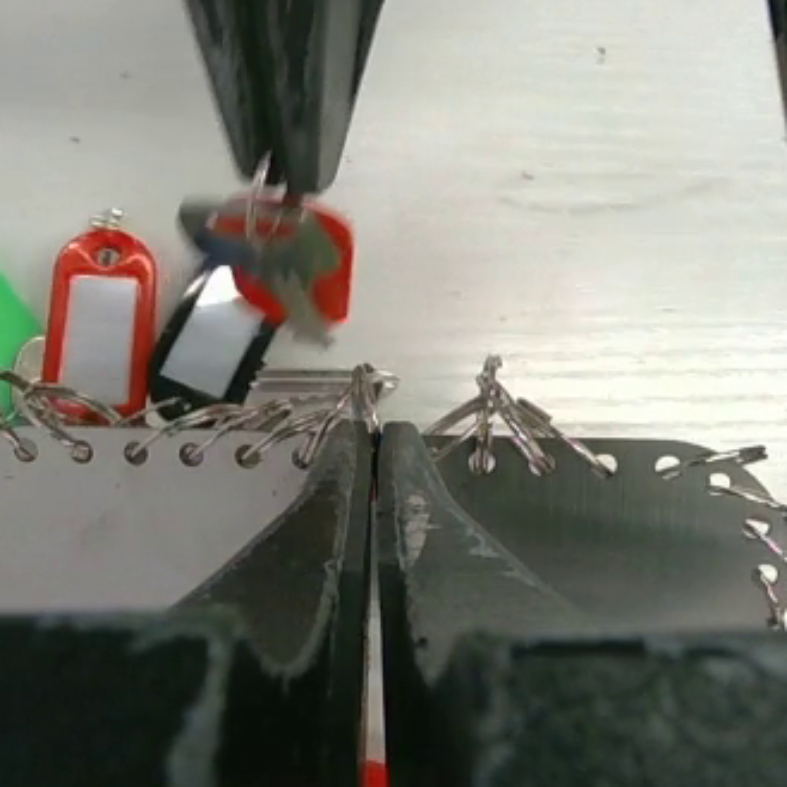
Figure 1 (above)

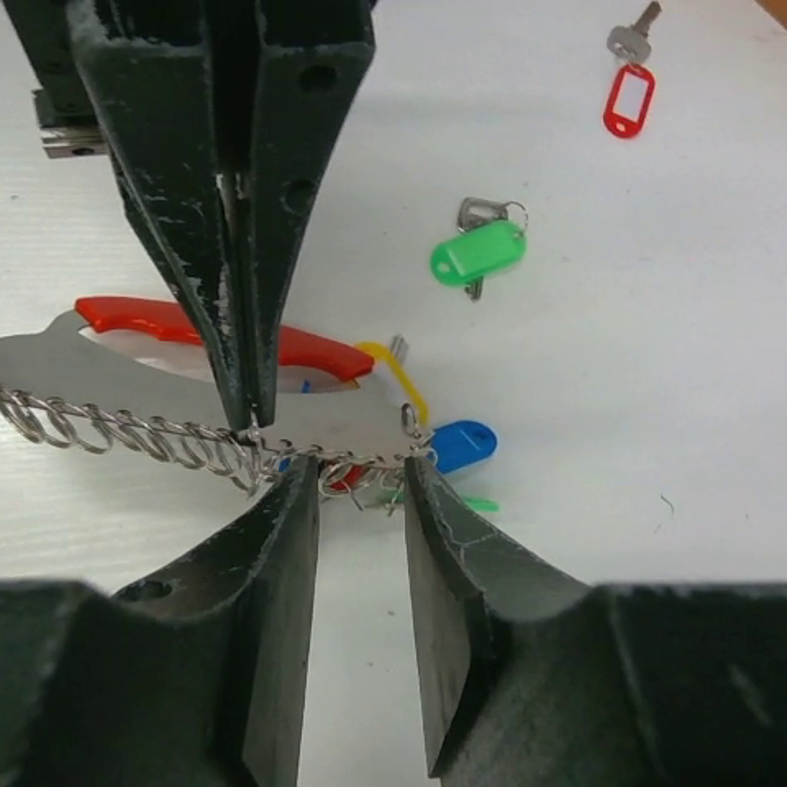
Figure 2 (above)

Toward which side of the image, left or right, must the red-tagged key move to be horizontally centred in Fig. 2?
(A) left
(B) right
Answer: (A) left
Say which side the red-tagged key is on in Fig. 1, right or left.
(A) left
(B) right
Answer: (A) left
